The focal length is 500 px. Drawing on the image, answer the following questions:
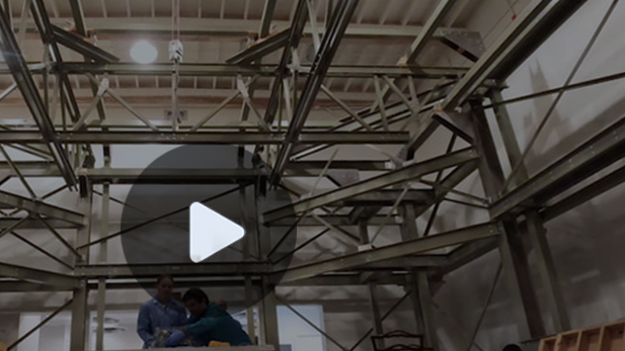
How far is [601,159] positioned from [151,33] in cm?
795

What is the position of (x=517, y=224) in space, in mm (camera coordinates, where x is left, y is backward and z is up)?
(-3108, -8764, -838)

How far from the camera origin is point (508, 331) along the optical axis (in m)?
10.2

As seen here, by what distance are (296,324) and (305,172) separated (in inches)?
192

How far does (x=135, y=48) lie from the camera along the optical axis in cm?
1009

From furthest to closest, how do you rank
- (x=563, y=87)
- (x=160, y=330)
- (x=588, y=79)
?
(x=588, y=79) > (x=563, y=87) > (x=160, y=330)

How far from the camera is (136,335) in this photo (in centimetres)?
1482

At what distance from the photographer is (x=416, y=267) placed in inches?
423

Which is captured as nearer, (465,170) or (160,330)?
(160,330)

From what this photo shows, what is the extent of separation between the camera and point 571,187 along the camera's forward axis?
8.43m

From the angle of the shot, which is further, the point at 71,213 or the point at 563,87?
the point at 71,213

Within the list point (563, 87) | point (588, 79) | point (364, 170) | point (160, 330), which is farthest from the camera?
point (364, 170)

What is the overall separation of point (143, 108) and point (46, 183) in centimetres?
309

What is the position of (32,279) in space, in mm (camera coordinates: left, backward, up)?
(5347, -8447, -1973)

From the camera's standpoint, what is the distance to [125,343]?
1470cm

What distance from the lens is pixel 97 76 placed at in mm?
8906

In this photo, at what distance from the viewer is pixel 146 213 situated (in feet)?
36.3

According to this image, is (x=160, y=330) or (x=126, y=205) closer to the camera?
(x=160, y=330)

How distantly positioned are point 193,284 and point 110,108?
517 centimetres

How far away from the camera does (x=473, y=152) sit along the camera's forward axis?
30.9ft

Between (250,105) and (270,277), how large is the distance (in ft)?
11.3

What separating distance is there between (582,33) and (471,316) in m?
5.68

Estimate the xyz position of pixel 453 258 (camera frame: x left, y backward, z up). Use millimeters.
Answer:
(-2655, -10638, -1722)
